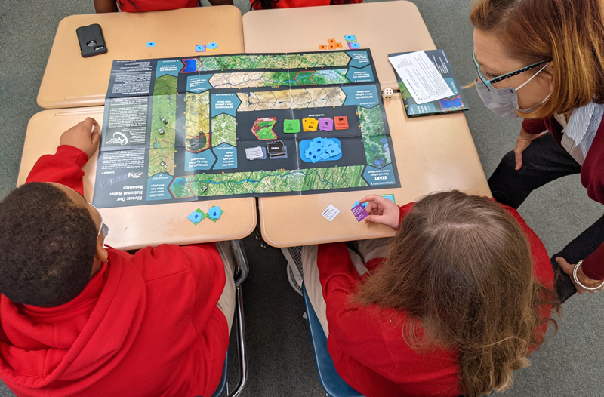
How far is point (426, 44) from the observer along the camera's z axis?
157cm

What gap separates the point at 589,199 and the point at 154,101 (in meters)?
2.30

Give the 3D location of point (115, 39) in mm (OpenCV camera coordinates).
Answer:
(-764, -653, 1492)

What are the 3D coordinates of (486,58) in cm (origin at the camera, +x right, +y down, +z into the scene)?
(52, -40, 103)

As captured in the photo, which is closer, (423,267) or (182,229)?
(423,267)

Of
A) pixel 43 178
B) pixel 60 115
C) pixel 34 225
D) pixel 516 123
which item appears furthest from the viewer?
pixel 516 123

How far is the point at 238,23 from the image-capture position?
1.56 metres

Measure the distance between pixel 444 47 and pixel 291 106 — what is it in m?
1.73

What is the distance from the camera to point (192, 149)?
126 cm

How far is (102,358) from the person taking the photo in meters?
0.78

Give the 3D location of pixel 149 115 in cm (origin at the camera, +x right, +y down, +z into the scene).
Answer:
(-55, -30, 132)

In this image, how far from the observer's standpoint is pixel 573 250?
1477 mm

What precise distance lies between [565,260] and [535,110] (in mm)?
767

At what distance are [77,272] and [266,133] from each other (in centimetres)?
76

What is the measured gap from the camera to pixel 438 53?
5.02 feet

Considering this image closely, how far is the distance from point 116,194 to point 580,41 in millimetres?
1324

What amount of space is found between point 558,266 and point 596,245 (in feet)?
0.50

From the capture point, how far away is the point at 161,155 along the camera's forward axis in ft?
4.09

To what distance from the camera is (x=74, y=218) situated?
0.76 m

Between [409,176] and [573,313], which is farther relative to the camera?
[573,313]

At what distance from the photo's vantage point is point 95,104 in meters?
1.35

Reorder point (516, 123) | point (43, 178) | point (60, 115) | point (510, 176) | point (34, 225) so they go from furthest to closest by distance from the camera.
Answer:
point (516, 123) → point (510, 176) → point (60, 115) → point (43, 178) → point (34, 225)

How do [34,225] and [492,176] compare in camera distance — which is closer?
[34,225]
